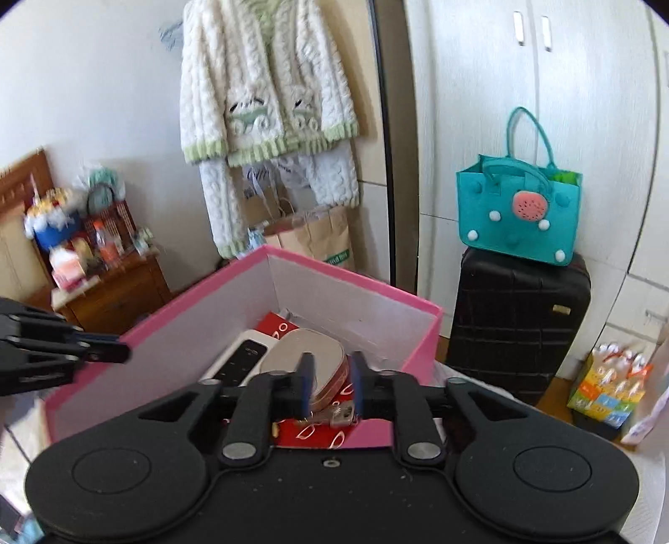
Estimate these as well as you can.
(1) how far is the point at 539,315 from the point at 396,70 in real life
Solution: 0.908 m
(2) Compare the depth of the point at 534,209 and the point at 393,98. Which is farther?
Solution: The point at 393,98
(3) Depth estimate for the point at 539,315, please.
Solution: 0.633 m
